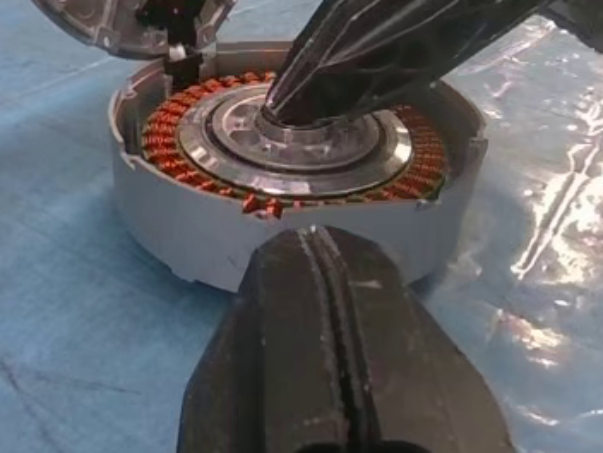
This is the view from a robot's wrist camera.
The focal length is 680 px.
Figure out whether the surface at [355, 150] or the surface at [470, 417] is nearer the camera. Tell me briefly.
The surface at [470, 417].
Identify the one closer to the camera: the surface at [124, 4] or the surface at [55, 138]. Tell me briefly.
Pretty sure it's the surface at [124, 4].
What's the depth of the surface at [453, 416] in this frame, in millimeters? Tell me briefly.
The camera is 65 millimeters from the surface at [453, 416].
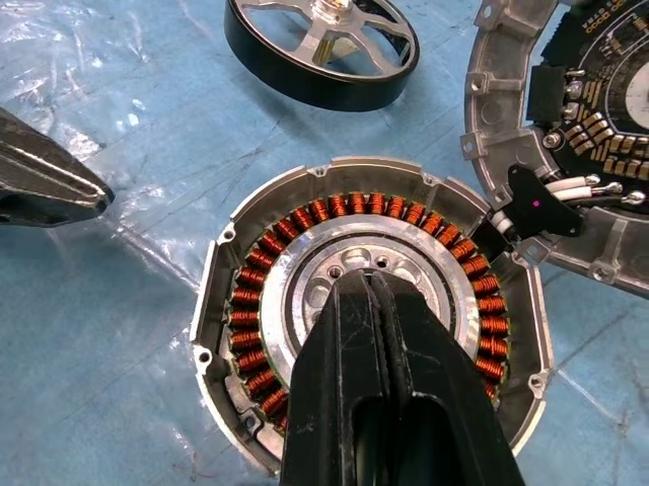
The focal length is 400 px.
Figure out whether the silver-grey motor housing near [228, 295] or the spoked rotor near [321, 46] is nearer the camera. Tell me briefly.
The silver-grey motor housing.
Identify the one closer to the camera: the surface at [593, 135] or the surface at [238, 147]. Tell me briefly.
Pretty sure it's the surface at [593, 135].
What's the depth of the surface at [438, 341] in this frame, in millimeters? Tell me briefly.
The camera is 66 millimeters from the surface at [438, 341].
